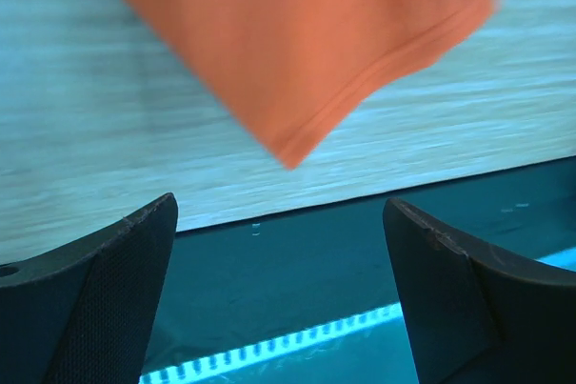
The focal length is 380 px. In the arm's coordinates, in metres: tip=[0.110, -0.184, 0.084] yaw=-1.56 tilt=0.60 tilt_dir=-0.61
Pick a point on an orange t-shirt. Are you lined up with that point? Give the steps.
Orange t-shirt: pixel (293, 23)
Spot straight below the gripper: (240, 151)
Error right in the image ≈ 0.029 m
Error up in the image ≈ 0.066 m
Image right, in the arm's axes = (cos(yaw), sin(yaw)) = (cos(-1.56), sin(-1.56)) = (0.011, -1.000)
Image up, in the arm's axes = (-sin(yaw), cos(yaw)) = (1.000, 0.011)
Move = error right · image right + error up · image up = 0.029 · (0.011, -1.000) + 0.066 · (1.000, 0.011) = (0.066, -0.028) m
Goal = tip + move = (0.110, -0.184) + (0.066, -0.028) = (0.176, -0.212) m
Distance to move = √(0.066² + (-0.028)²) = 0.072 m
Lined up (within 0.02 m)? 0.072 ≥ 0.02, so no
